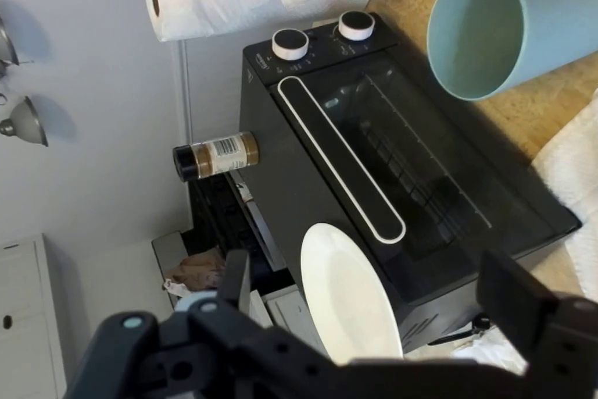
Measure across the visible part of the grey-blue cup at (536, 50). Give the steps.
Actual size ≈ 12.9 cm
Endpoints: (427, 50), (597, 50)
Apparent size = 597 - 427 = 170 px
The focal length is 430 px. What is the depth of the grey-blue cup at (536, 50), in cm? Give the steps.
Depth = focal length × actual size / apparent size = 430 × 12.9 / 170 = 32.6 cm
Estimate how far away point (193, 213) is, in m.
2.24
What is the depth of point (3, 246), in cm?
201.4
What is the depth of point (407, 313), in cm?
33.6
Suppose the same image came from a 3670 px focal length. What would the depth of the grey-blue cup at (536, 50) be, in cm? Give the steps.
Depth = focal length × actual size / apparent size = 3670 × 12.9 / 170 = 278.5 cm
